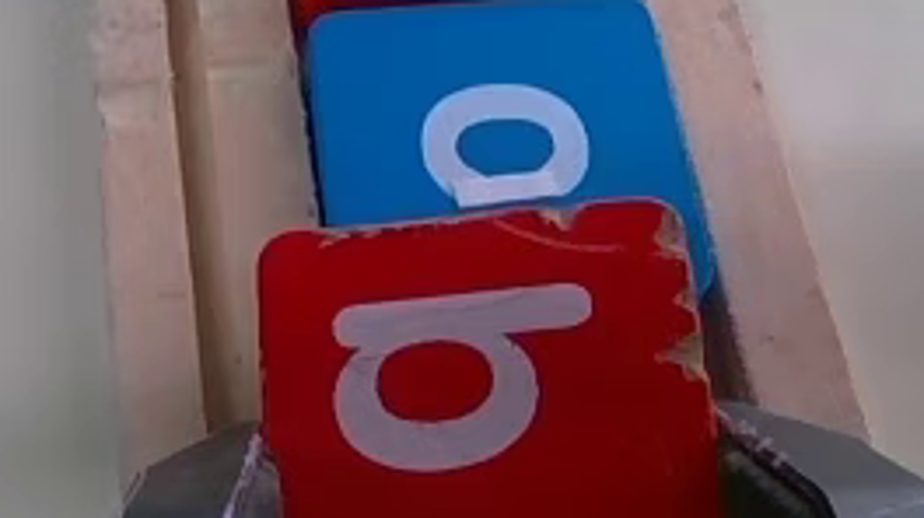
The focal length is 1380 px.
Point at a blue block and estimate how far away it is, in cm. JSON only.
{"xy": [526, 99], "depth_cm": 12.2}
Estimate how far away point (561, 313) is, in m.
0.098
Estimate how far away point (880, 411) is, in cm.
11.7
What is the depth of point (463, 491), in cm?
9.4
